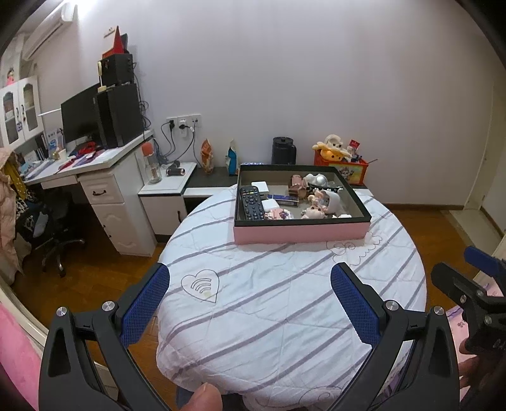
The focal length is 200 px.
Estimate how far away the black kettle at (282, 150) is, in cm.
124.0
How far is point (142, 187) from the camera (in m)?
1.103
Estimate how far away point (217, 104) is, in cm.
110.8
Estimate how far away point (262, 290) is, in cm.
29.2
